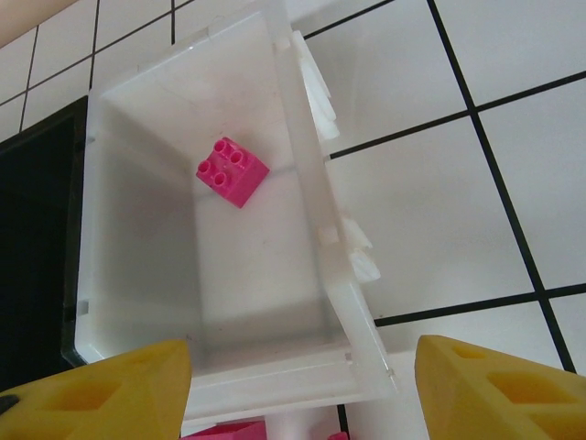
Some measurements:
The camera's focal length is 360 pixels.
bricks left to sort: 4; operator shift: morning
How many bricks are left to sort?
4 bricks
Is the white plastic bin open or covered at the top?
The white plastic bin is open at the top.
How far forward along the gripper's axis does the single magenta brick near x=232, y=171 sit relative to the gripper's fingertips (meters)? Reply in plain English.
I'd say 0.144 metres.
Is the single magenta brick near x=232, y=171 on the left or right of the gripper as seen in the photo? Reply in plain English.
Left, that's it.
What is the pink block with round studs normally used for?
building toy structures
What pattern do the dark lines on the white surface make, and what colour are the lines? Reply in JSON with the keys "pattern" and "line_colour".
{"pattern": "grid", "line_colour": "black"}
